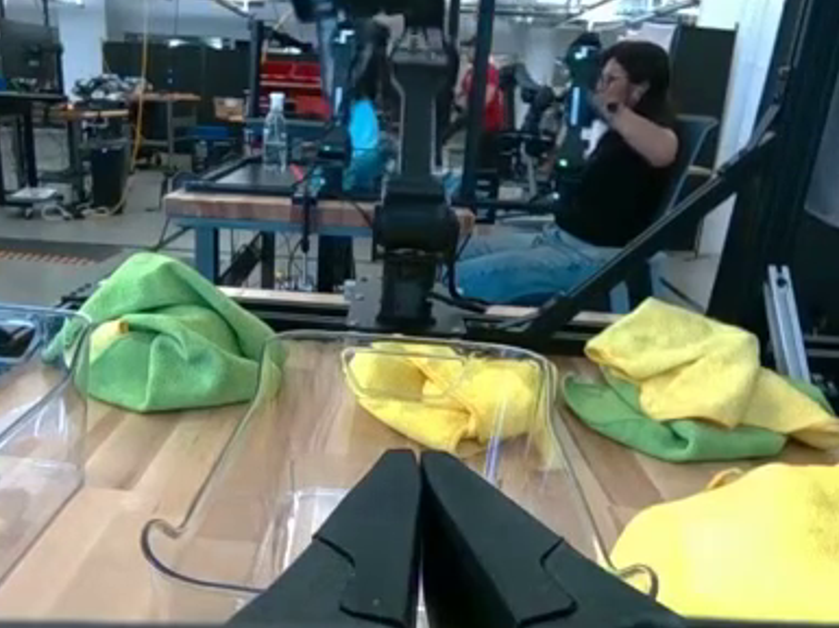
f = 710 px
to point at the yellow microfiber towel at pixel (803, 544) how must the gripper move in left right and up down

7.2in right and 4.8in down

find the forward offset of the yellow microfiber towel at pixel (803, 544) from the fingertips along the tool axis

6.5in

